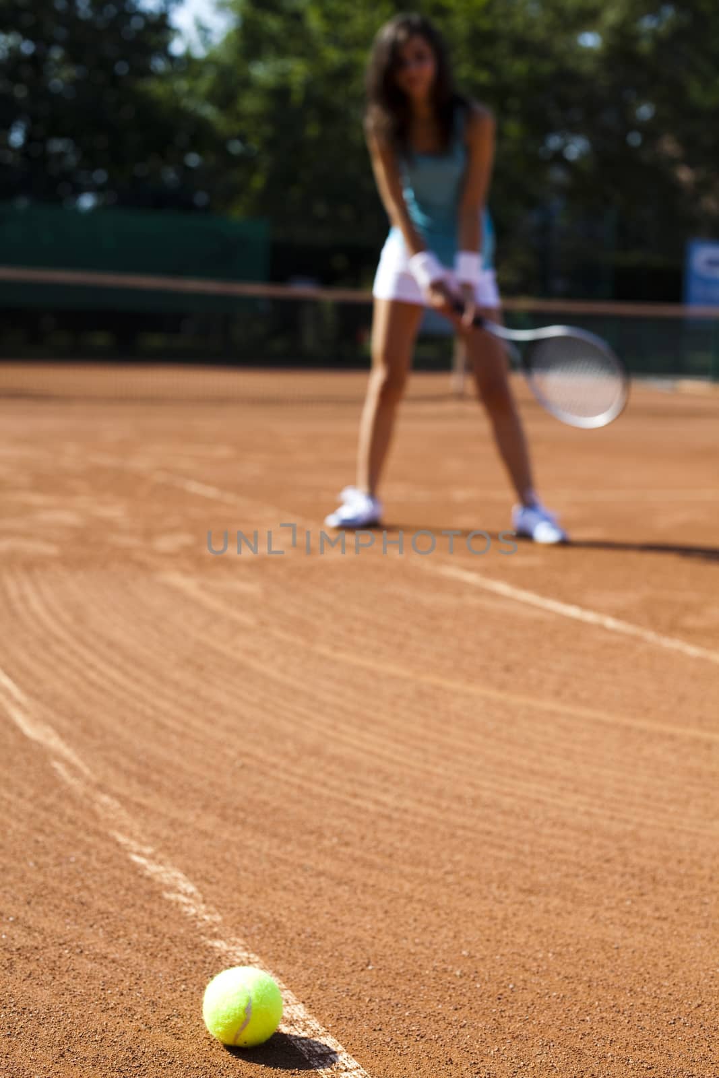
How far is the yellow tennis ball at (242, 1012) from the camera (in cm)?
187.9
